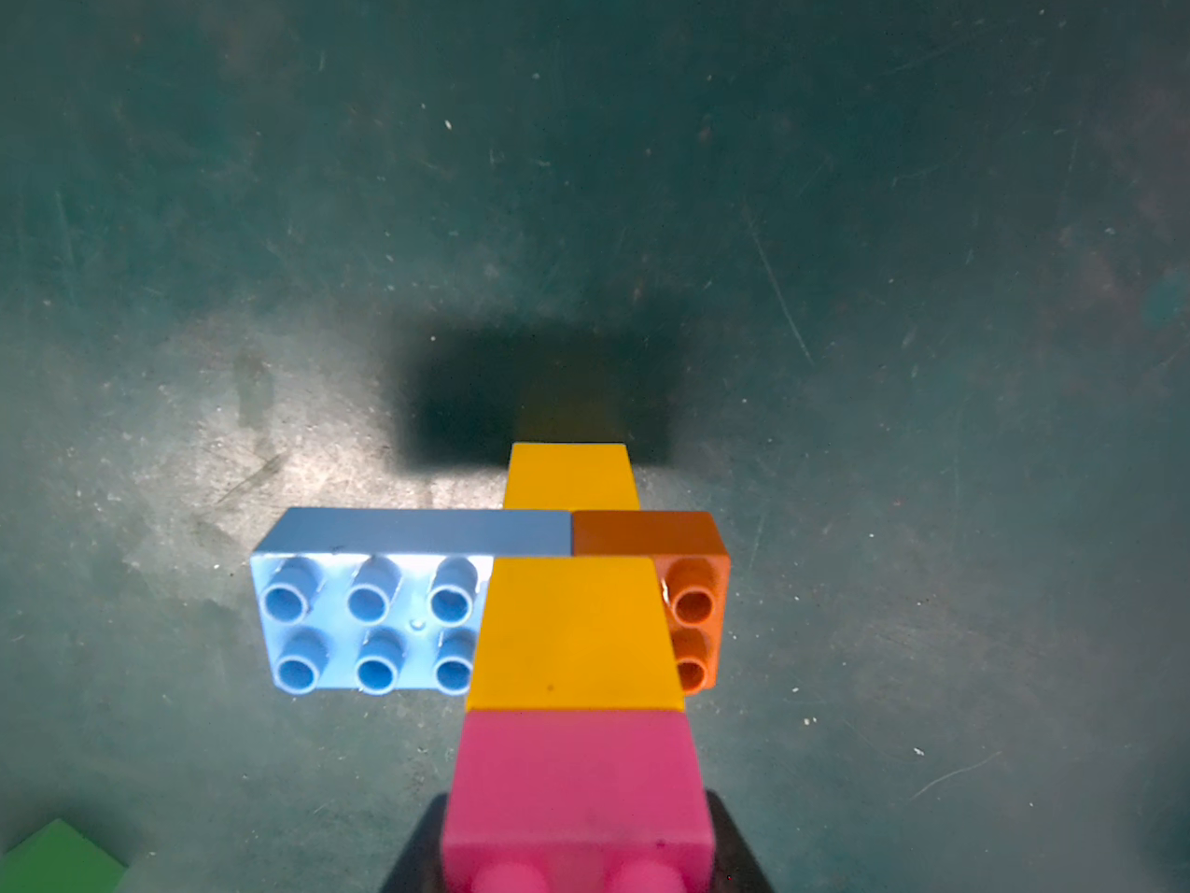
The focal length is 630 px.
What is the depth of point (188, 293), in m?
0.161
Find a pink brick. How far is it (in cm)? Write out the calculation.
Pixel: (578, 822)
Endpoints: (445, 877), (710, 877)
Span in the image = 710 - 445 = 265 px
True span: about 3.1 cm
Depth = focal length * true span / span in the image = 630 * 3.1 / 265 = 7.4 cm
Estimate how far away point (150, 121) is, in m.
0.147
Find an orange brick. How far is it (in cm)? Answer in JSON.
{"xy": [678, 538], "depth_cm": 12.4}
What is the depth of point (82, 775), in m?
0.222
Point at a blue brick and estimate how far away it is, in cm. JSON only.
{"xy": [372, 581], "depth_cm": 11.8}
